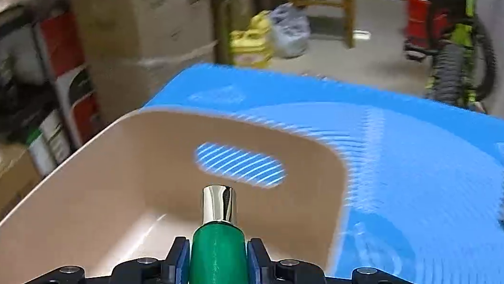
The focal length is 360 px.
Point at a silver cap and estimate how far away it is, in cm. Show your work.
Location: (219, 200)
Endpoints: (202, 205), (235, 205)
Size in the image = 235 - 202 = 33 px
Actual size ≈ 1.3 cm
Depth = focal length * actual size / size in the image = 360 * 1.3 / 33 = 14.2 cm
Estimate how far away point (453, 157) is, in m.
0.391
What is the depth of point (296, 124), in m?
0.473
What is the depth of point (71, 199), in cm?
26.7
